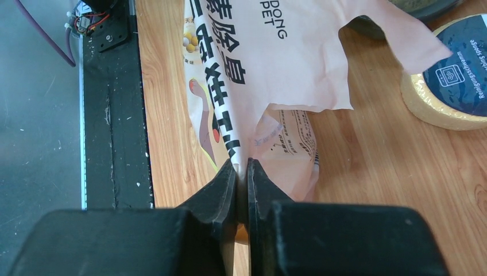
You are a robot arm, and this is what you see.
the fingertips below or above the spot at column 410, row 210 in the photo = above
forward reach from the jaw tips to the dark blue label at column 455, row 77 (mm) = 99
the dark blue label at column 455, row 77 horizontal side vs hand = right
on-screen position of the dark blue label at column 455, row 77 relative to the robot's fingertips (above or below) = above
